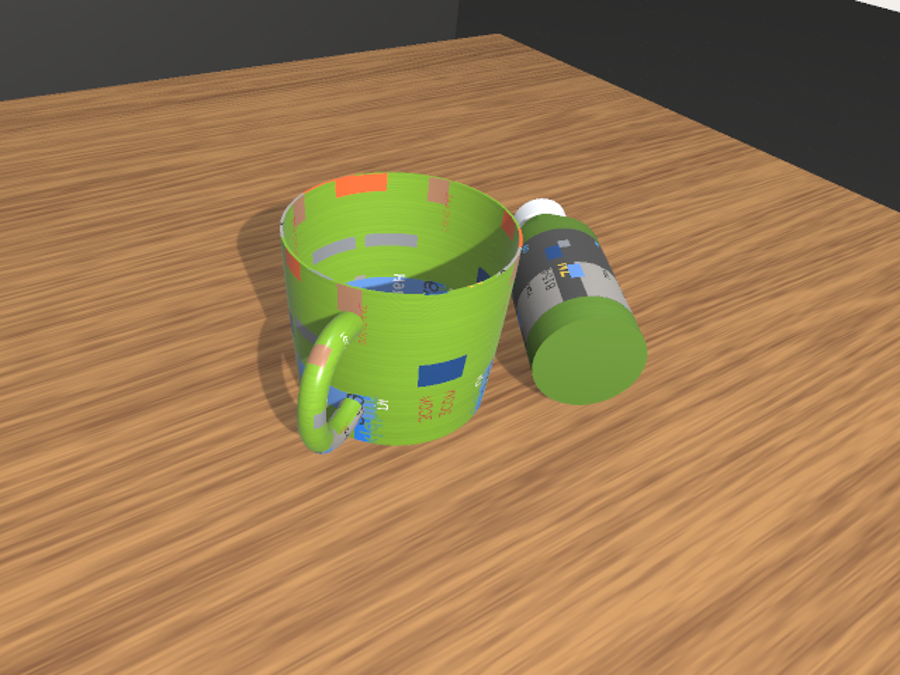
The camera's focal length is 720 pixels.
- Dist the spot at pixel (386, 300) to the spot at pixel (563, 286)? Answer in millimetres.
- 101 mm
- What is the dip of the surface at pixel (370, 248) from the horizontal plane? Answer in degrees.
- 86°
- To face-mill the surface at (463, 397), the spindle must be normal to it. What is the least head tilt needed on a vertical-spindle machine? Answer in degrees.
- 85°
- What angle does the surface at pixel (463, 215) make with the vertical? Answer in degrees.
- 3°
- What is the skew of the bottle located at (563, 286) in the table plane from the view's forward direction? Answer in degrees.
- 9°
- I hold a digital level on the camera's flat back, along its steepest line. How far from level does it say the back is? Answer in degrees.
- 52°
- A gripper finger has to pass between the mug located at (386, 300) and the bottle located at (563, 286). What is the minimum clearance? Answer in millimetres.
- 14 mm
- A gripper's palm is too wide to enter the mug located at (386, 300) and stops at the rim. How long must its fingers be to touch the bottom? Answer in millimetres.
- 75 mm
